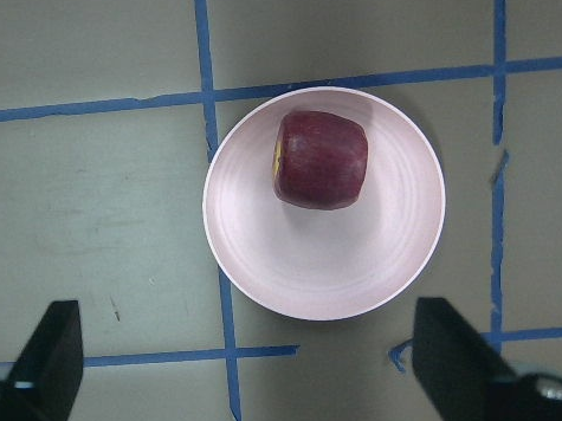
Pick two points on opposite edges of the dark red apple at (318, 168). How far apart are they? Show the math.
Actual size ≈ 7.1 cm
Edge pixels: (313, 208), (327, 113)
Apparent size = √((327 − 313)² + (208 − 113)²) = 96 px
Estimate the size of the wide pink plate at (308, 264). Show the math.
Actual size ≈ 19.6 cm
Edge pixels: (202, 203), (444, 203)
Apparent size = 444 − 202 = 242 px
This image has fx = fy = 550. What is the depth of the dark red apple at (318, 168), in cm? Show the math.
Distance = focal length × actual size / apparent size = 550 × 7.1 / 96 = 40.7 cm
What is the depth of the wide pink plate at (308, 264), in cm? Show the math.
Distance = focal length × actual size / apparent size = 550 × 19.6 / 242 = 44.5 cm
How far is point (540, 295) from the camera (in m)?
0.485
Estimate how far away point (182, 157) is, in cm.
47.9
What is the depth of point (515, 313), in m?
0.490
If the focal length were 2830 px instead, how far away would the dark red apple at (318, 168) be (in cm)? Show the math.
Distance = focal length × actual size / apparent size = 2830 × 7.1 / 96 = 209.3 cm
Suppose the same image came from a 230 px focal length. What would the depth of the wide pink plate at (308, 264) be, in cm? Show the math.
Distance = focal length × actual size / apparent size = 230 × 19.6 / 242 = 18.6 cm
